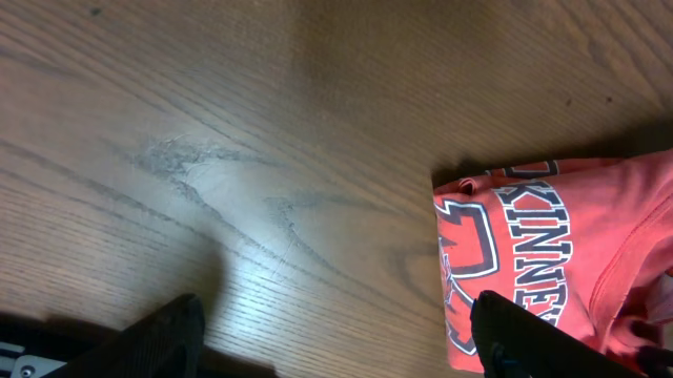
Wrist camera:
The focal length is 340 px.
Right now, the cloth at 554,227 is 20.7 centimeters from the gripper tips.
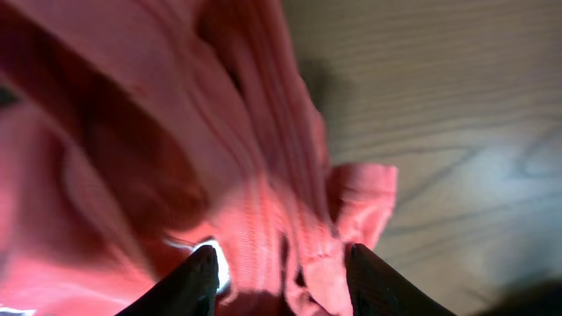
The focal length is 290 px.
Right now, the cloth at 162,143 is 6.2 centimeters from the gripper tips.
